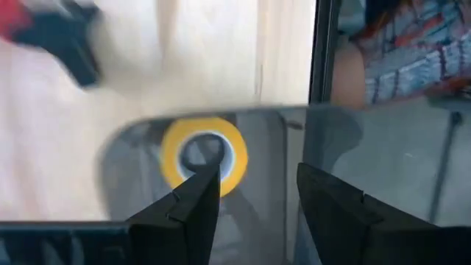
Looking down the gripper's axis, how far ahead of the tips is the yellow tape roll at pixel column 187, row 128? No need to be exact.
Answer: 3 in
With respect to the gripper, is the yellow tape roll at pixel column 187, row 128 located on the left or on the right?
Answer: left
